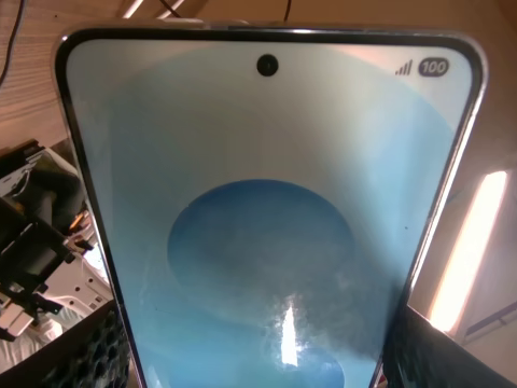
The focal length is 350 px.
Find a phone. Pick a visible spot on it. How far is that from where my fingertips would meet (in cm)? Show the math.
Where the fingertips would meet: pixel (254, 318), depth: about 9.5 cm
Phone: pixel (270, 138), depth: about 6.7 cm
Ahead = object depth - fingertip depth = 6.7 - 9.5 = -2.8 cm
Right of the fingertips: about 0.3 cm
Down from the fingertips: about -4.4 cm
Distance = sqrt(ahead^2 + right^2 + down^2) = sqrt((-2.8)^2 + 0.3^2 + (-4.4)^2) = 5.2 cm
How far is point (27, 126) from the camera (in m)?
0.49
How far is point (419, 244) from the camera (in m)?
0.08
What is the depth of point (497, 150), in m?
0.86
